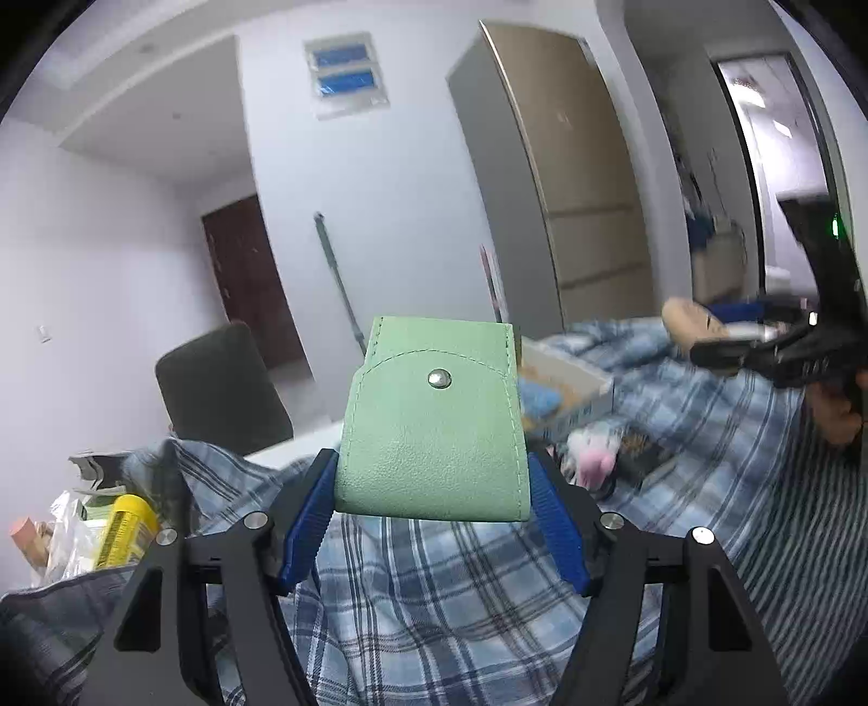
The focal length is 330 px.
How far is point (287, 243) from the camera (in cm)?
123.8
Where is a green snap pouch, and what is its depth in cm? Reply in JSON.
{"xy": [432, 445], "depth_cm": 11.7}
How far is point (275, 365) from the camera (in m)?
3.84
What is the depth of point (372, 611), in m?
0.18
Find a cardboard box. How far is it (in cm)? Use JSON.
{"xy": [601, 390], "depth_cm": 31.9}
